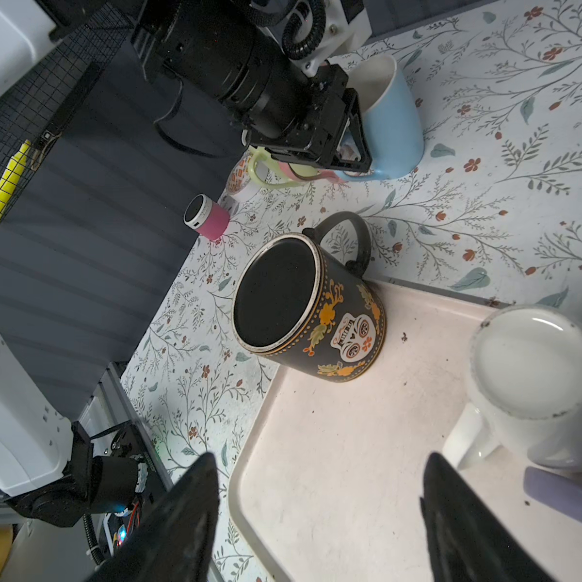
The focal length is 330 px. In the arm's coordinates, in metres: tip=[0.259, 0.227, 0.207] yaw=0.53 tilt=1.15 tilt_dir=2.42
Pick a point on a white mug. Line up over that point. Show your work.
White mug: pixel (546, 407)
Going straight down, the gripper lands at: (479, 494)
Offset right in the image ≈ 0.059 m
Offset up in the image ≈ 0.026 m
Image right, in the arm's axes = (cos(yaw), sin(yaw)) = (cos(0.53), sin(0.53)) = (0.863, 0.506)
Image up, in the arm's axes = (-sin(yaw), cos(yaw)) = (-0.506, 0.863)
Move = offset right × image right + offset up × image up = 0.059 × (0.863, 0.506) + 0.026 × (-0.506, 0.863) = (0.038, 0.052) m
New position = tip + move = (0.259, 0.227) + (0.038, 0.052) = (0.297, 0.279) m
Length of the move = √(0.038² + 0.052²) = 0.064 m
Lined up to begin with (within 0.02 m)? 0.064 ≥ 0.02, so no
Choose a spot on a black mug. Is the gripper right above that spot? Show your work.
Black mug: pixel (306, 314)
Going straight down, the gripper lands at: (479, 494)
Offset right in the image ≈ -0.067 m
Offset up in the image ≈ 0.105 m
Image right, in the arm's axes = (cos(yaw), sin(yaw)) = (cos(0.53), sin(0.53)) = (0.863, 0.506)
Image up, in the arm's axes = (-sin(yaw), cos(yaw)) = (-0.506, 0.863)
Move = offset right × image right + offset up × image up = -0.067 × (0.863, 0.506) + 0.105 × (-0.506, 0.863) = (-0.111, 0.057) m
New position = tip + move = (0.259, 0.227) + (-0.111, 0.057) = (0.148, 0.284) m
Length of the move = √((-0.111)² + 0.057²) = 0.125 m
Lined up (within 0.02 m)? 0.125 ≥ 0.02, so no
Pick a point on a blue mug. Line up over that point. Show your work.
Blue mug: pixel (387, 105)
Going straight down, the gripper lands at: (479, 494)
Offset right in the image ≈ 0.018 m (measured in the arm's xy plane; from this camera angle, the point appears left of the landing spot)
Offset up in the image ≈ 0.296 m
Image right, in the arm's axes = (cos(yaw), sin(yaw)) = (cos(0.53), sin(0.53)) = (0.863, 0.506)
Image up, in the arm's axes = (-sin(yaw), cos(yaw)) = (-0.506, 0.863)
Move = offset right × image right + offset up × image up = 0.018 × (0.863, 0.506) + 0.296 × (-0.506, 0.863) = (-0.134, 0.265) m
New position = tip + move = (0.259, 0.227) + (-0.134, 0.265) = (0.125, 0.492) m
Length of the move = √((-0.134)² + 0.265²) = 0.297 m
Lined up to begin with (within 0.02 m)? 0.297 ≥ 0.02, so no
